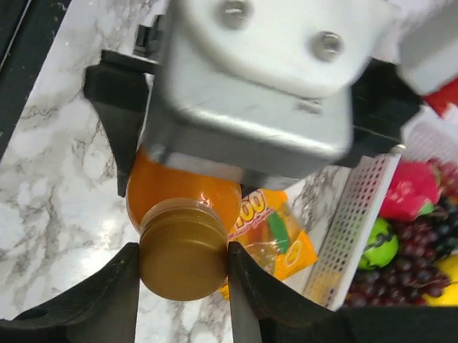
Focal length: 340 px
Nudging the green fruit at pixel (382, 242) sideways with fingers on its left side in the camera's view: toward the gripper or away from the gripper? Answer: away from the gripper
If the gripper must move toward the green fruit at pixel (382, 242), should it shift left or right in this view? Answer: right
